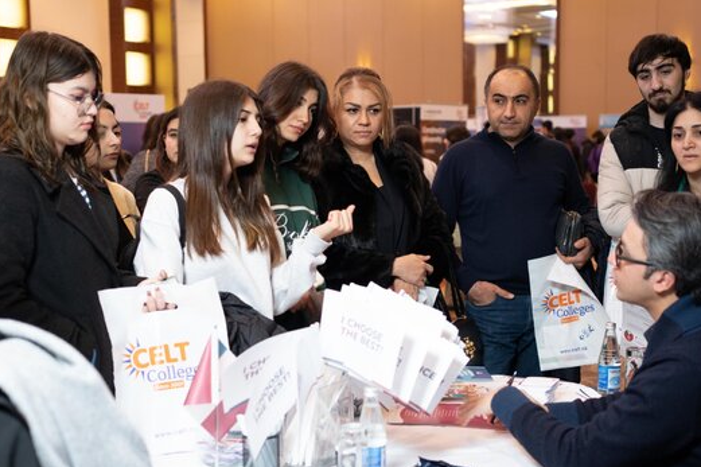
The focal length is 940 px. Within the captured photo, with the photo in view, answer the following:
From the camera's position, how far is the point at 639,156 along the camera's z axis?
3453 millimetres

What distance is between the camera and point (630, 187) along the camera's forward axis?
3.46 m

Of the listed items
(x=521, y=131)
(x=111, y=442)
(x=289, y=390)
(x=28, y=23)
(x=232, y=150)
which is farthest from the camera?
(x=28, y=23)

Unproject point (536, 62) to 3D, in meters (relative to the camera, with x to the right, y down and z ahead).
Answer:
(3.41, -3.14, 17.49)

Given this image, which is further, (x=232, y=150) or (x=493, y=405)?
(x=232, y=150)

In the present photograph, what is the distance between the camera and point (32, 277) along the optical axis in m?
2.25

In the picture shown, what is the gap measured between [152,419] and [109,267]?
1.62 feet

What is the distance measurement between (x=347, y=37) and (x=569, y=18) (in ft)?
11.9

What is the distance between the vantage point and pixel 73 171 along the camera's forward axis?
95.8 inches

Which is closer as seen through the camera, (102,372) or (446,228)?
(102,372)

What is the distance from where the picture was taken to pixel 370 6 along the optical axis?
15383 millimetres

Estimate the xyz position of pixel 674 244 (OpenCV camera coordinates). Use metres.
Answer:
(0.70, 0.02, 2.05)

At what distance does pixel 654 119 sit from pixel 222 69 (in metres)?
13.7

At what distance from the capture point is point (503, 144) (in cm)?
389

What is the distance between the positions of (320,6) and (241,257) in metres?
13.7

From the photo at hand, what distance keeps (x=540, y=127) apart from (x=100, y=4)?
7504 millimetres

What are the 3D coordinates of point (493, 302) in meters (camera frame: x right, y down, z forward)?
(0.56, 0.27, 3.72)

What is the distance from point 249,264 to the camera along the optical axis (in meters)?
2.65

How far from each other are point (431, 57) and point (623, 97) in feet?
9.98

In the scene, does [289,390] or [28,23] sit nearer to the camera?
[289,390]

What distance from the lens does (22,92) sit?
92.3 inches

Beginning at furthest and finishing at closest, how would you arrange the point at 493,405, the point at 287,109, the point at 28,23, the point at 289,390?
the point at 28,23 > the point at 287,109 > the point at 493,405 > the point at 289,390

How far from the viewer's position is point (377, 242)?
3.35 m
